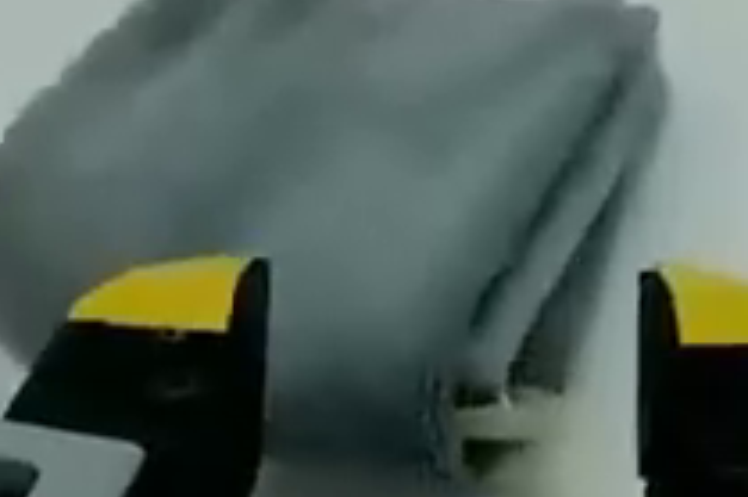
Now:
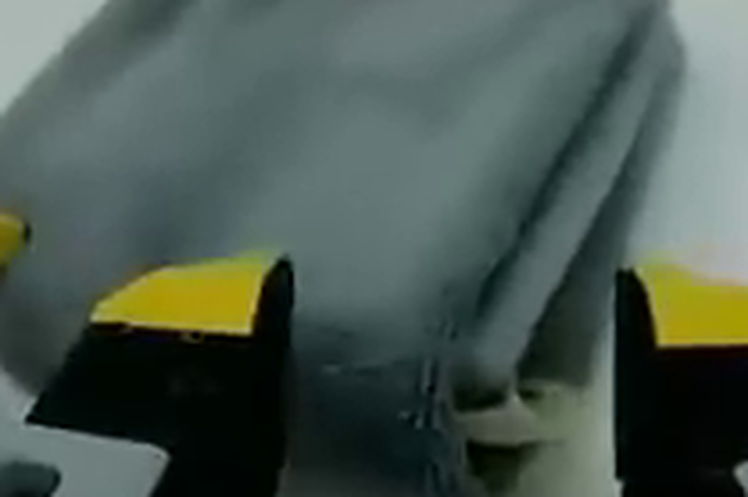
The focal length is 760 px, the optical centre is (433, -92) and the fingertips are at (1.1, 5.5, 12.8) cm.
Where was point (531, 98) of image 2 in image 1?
[527, 131]
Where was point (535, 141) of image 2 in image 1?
[529, 170]
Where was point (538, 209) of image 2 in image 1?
[531, 231]
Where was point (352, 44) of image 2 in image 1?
[371, 73]
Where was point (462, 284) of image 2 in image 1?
[460, 295]
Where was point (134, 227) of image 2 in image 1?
[157, 235]
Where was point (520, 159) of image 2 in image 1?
[516, 185]
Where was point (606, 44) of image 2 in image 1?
[596, 85]
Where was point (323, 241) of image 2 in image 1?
[331, 252]
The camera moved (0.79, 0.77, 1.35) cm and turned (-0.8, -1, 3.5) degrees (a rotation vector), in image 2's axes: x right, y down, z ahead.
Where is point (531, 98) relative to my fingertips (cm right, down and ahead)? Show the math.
Same point in image 1: (527, 131)
Lens distortion: too large to triangulate
Depth by eye ≈ 17.1 cm
Right of the camera ≈ 2.3 cm
Down from the camera ≈ 4.4 cm
Offset = (right, down, depth) - fingertips = (2.3, 4.4, 17.1) - (1.1, 5.5, 12.8) = (1.2, -1.1, 4.3) cm
Would the fingertips close on that exact spot? no
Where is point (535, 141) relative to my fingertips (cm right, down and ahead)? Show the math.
Same point in image 1: (529, 170)
Lens distortion: too large to triangulate
Depth by eye ≈ 16.2 cm
Right of the camera ≈ 2.3 cm
Down from the camera ≈ 5.2 cm
Offset = (right, down, depth) - fingertips = (2.3, 5.2, 16.2) - (1.1, 5.5, 12.8) = (1.2, -0.3, 3.4) cm
Would the fingertips close on that exact spot? no
